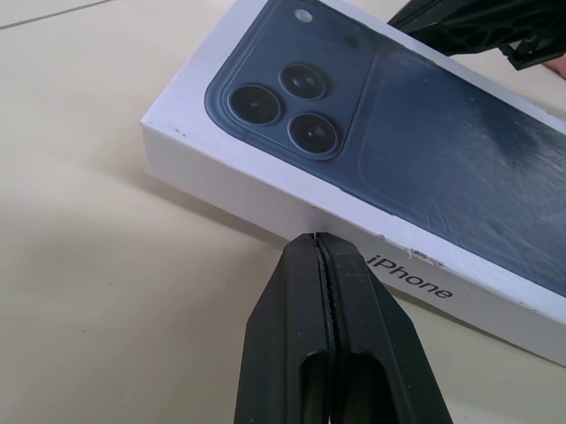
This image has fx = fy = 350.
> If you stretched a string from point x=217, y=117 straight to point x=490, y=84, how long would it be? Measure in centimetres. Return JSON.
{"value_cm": 12}
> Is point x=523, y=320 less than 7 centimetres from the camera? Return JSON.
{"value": false}
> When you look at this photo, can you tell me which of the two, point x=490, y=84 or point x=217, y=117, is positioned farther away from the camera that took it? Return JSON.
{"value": "point x=490, y=84"}
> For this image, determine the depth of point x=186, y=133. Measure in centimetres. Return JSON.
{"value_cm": 9}
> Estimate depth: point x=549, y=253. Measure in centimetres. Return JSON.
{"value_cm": 11}
